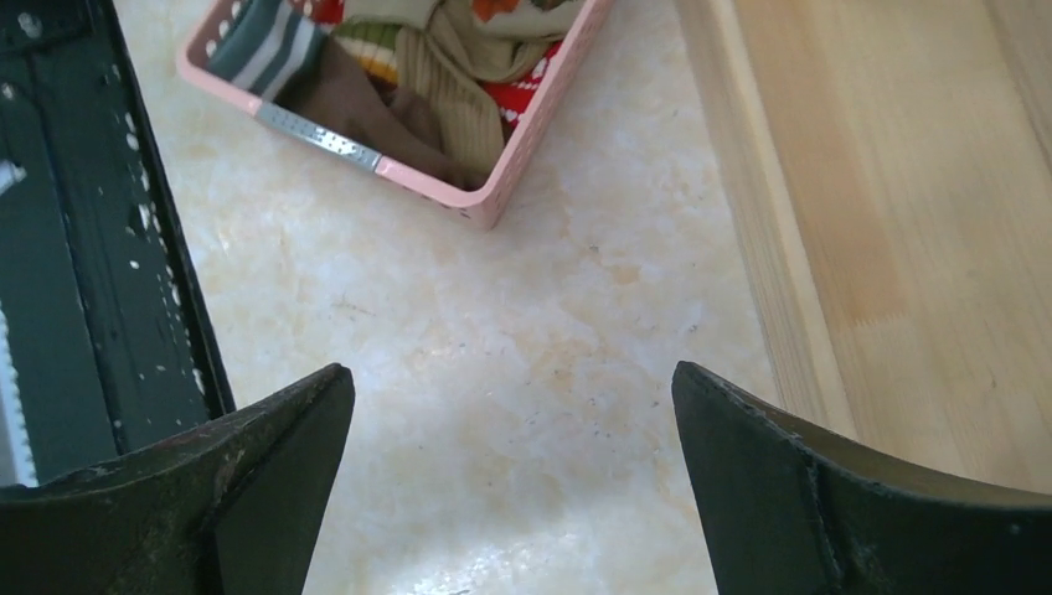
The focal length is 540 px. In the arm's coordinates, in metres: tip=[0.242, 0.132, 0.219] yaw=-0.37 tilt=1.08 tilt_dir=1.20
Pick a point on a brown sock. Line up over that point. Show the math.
Brown sock: at (330, 96)
Where the gripper would land: (520, 398)
Offset right in the picture ≈ -0.123 m
Offset up in the picture ≈ 0.192 m
Picture right, in the arm's axes = (cos(yaw), sin(yaw)) = (cos(-0.37), sin(-0.37)) = (0.932, -0.362)
Picture up, in the arm's axes = (-sin(yaw), cos(yaw)) = (0.362, 0.932)
Move = offset right × picture right + offset up × picture up = -0.123 × (0.932, -0.362) + 0.192 × (0.362, 0.932) = (-0.045, 0.223) m
New position = tip + move = (0.242, 0.132) + (-0.045, 0.223) = (0.197, 0.355) m
Distance to move = √((-0.045)² + 0.223²) = 0.227 m
Lined up before moving (within 0.02 m)? 0.227 ≥ 0.02, so no
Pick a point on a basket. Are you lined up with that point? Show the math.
Basket: at (480, 205)
Where the gripper would land: (520, 398)
Offset right in the picture ≈ -0.021 m
Offset up in the picture ≈ 0.101 m
Picture right, in the arm's axes = (cos(yaw), sin(yaw)) = (cos(-0.37), sin(-0.37)) = (0.932, -0.362)
Picture up, in the arm's axes = (-sin(yaw), cos(yaw)) = (0.362, 0.932)
Move = offset right × picture right + offset up × picture up = -0.021 × (0.932, -0.362) + 0.101 × (0.362, 0.932) = (0.017, 0.102) m
New position = tip + move = (0.242, 0.132) + (0.017, 0.102) = (0.259, 0.234) m
Distance to move = √(0.017² + 0.102²) = 0.103 m
Lined up (within 0.02 m)? 0.103 ≥ 0.02, so no
